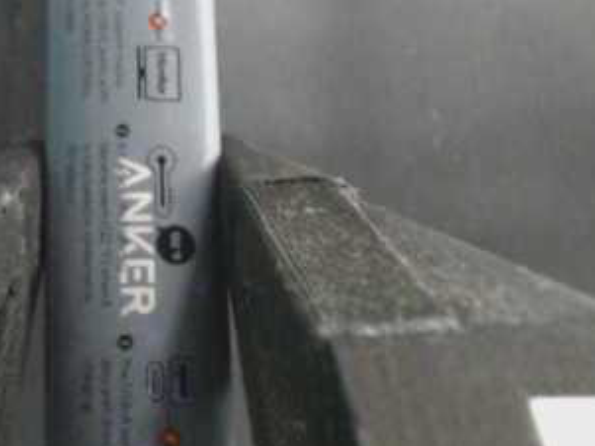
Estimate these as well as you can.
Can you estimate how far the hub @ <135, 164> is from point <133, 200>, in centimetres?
Roughly 0.4 centimetres.
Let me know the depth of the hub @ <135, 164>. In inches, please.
Roughly 5.9 inches.
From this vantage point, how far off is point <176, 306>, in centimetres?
Roughly 14.9 centimetres.
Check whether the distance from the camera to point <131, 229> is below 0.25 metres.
Yes.
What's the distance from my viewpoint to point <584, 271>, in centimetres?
Roughly 26.8 centimetres.
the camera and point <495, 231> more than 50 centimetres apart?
No.
